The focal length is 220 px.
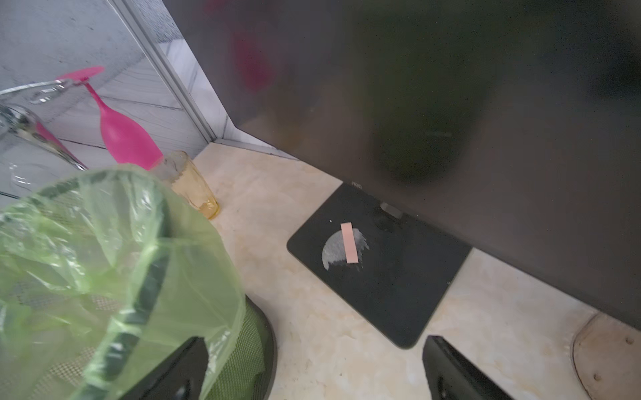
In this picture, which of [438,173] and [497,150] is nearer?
[497,150]

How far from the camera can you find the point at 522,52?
0.277 feet

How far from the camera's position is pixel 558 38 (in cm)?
7.6

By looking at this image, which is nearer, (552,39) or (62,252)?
(552,39)

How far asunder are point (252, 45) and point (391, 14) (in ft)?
0.451

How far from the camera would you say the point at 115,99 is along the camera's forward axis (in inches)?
20.67

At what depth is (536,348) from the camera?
26.0cm

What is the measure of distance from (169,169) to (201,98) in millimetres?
268

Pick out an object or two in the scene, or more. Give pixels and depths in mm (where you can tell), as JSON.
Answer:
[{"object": "pink wine glass", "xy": [121, 135]}, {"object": "amber tumbler", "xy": [194, 187], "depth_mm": 445}]

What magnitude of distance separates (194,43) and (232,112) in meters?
0.089

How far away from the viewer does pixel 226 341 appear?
0.151m

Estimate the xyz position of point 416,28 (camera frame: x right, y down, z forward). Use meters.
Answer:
(0.047, -0.079, 0.106)

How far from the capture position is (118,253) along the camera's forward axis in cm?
22.2

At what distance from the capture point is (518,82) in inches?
3.56

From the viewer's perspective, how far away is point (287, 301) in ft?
1.176

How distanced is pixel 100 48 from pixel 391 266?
71.4 centimetres

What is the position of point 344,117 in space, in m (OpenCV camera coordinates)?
(0.022, -0.067, 0.180)

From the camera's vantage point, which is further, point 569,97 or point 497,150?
point 497,150
